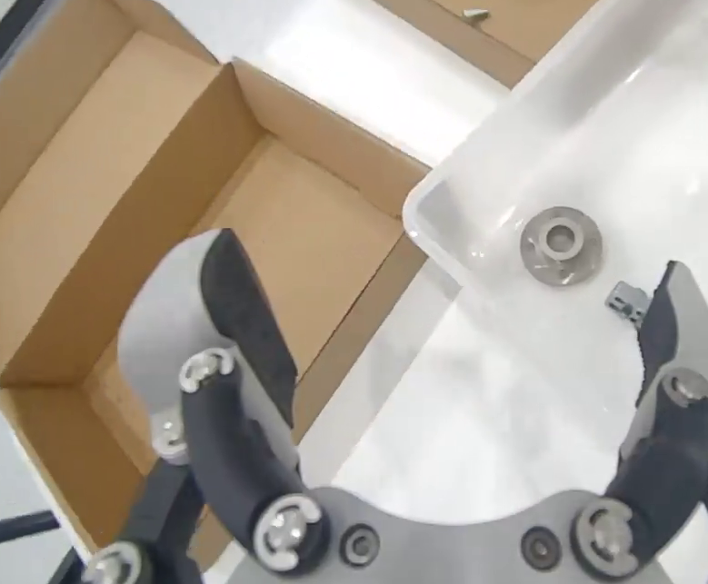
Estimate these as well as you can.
the flanged bushing located at (x=563, y=243) distance from viewpoint = 11.0 inches
camera-nearest of the counter located at (x=366, y=81) and the spot at (x=535, y=277) = The spot at (x=535, y=277)
the counter located at (x=366, y=81) ↔ the spot at (x=215, y=223) distance = 7.1 inches
spatial distance the flanged bushing located at (x=563, y=243) to the spot at (x=328, y=52) = 10.7 inches
